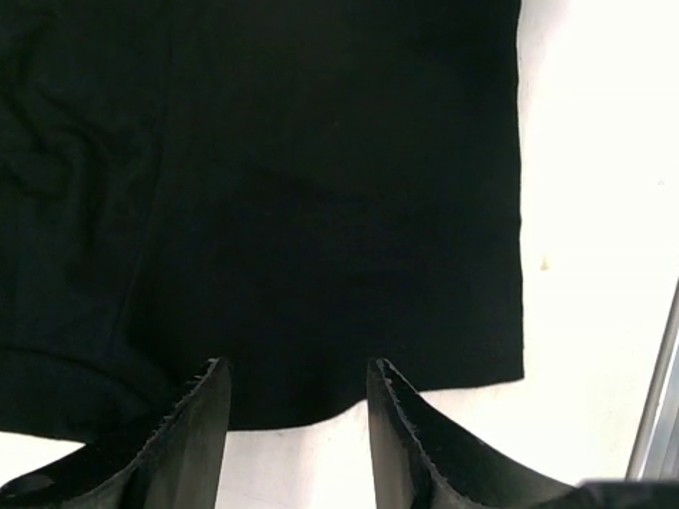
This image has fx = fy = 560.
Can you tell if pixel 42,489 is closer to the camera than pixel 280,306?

Yep.

